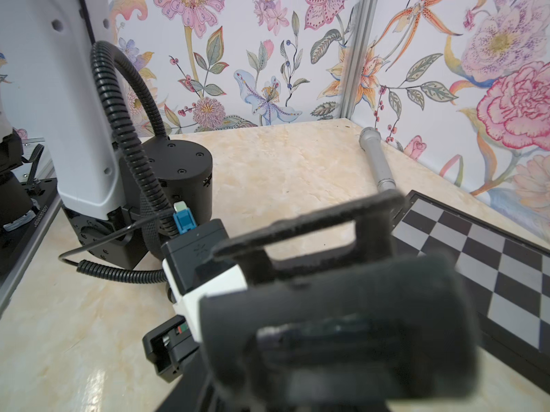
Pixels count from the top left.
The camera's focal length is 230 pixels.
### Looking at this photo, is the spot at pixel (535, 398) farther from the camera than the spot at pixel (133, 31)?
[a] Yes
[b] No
b

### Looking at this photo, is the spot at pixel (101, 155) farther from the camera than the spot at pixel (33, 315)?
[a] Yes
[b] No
b

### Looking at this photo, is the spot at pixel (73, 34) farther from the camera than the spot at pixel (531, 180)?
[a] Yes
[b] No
b

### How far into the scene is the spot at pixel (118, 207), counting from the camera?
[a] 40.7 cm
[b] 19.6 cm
b

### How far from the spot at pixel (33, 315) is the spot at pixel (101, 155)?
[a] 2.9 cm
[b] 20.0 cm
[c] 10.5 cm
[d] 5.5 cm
b

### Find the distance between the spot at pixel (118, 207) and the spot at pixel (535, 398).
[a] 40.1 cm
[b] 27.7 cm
a

